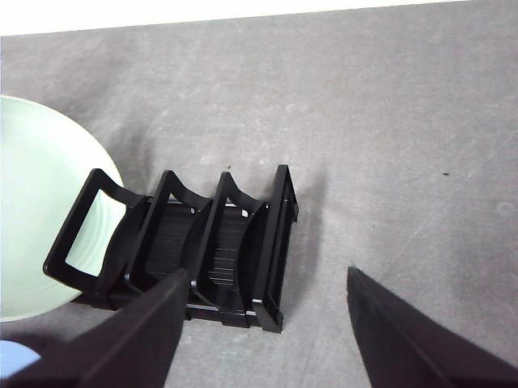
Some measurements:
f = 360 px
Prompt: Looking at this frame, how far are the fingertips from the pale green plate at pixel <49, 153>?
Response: Approx. 34.0 cm

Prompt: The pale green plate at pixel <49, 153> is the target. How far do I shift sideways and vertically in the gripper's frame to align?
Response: Left 21.9 cm, down 2.6 cm

